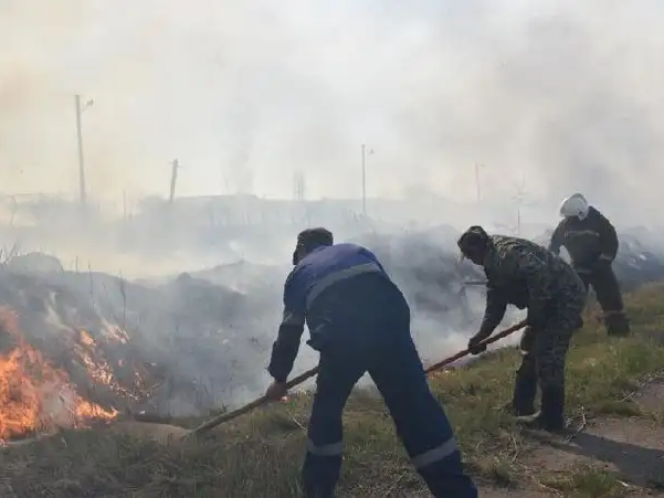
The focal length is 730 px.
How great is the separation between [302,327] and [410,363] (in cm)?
69

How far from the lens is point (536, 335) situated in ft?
18.2

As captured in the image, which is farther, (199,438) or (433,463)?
(199,438)

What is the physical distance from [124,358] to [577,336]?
235 inches

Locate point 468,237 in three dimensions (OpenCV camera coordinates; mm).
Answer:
(1013, -81, 5435)

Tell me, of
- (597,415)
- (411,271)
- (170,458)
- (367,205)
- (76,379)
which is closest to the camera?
(170,458)

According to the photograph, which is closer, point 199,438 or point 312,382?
point 199,438

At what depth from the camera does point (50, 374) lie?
8.51 meters

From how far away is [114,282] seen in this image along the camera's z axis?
11.8m

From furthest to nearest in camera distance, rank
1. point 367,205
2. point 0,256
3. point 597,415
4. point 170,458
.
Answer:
point 367,205 > point 0,256 > point 597,415 > point 170,458

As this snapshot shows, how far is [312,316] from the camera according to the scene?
411 cm

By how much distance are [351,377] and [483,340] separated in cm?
203

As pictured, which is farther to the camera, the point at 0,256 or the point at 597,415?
the point at 0,256

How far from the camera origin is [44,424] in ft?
22.8

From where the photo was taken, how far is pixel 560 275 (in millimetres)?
5445

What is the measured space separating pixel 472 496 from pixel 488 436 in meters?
1.65

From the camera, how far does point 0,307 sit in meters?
9.10

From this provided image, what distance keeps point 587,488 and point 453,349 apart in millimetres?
7522

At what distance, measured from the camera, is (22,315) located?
9.20 meters

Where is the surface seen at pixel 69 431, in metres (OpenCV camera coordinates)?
(-1.98, 1.37, 5.45)

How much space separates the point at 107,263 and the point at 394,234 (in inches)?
306

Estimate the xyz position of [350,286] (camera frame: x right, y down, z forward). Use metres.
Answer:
(0.10, 0.21, 4.05)

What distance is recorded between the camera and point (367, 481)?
4.71 m
